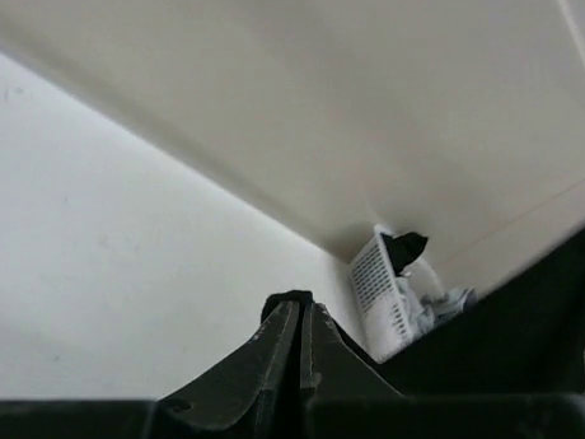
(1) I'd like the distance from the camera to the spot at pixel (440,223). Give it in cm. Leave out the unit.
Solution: 99.9
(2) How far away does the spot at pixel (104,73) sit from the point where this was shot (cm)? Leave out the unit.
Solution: 67.1
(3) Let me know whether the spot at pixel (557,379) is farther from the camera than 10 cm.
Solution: yes
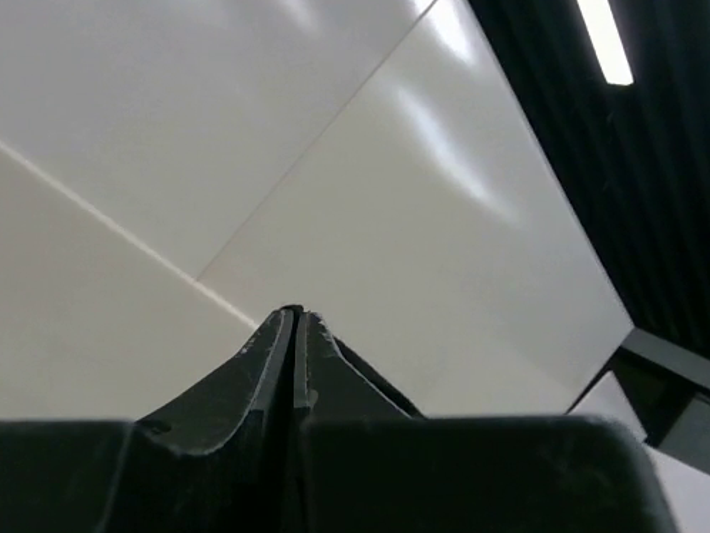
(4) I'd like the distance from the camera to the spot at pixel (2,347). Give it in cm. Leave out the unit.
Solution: 67.3
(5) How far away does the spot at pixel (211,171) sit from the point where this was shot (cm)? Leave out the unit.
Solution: 76.9
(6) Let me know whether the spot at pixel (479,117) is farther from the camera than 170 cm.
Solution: no
